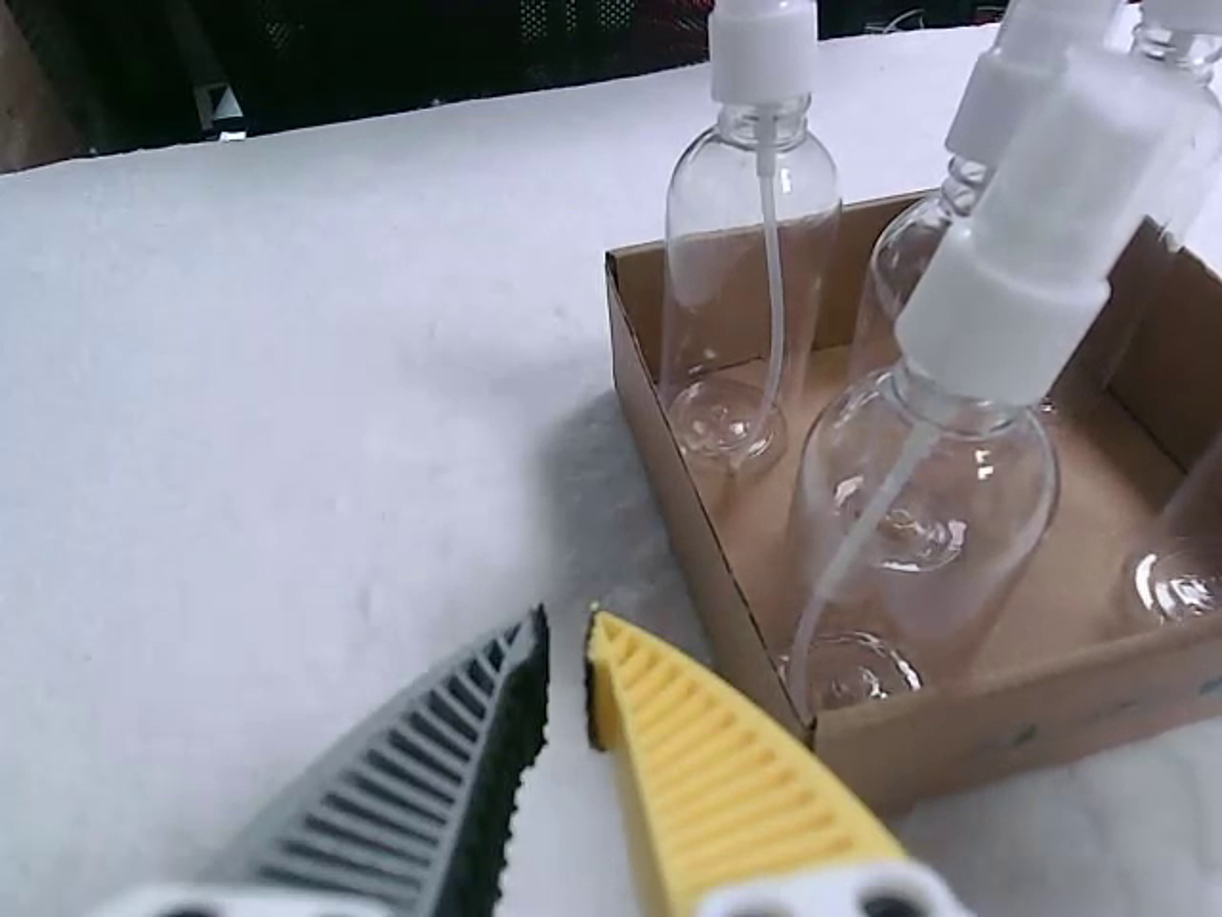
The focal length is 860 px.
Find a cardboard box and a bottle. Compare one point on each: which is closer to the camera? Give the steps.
Cardboard box: at (1062, 686), depth ≈ 17.4 cm
Bottle: at (753, 201), depth ≈ 20.7 cm
Compare the depths: 17.4 < 20.7
Closer to the camera: cardboard box
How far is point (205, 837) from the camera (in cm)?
20.9
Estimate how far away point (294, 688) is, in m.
0.234
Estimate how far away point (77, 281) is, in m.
0.359
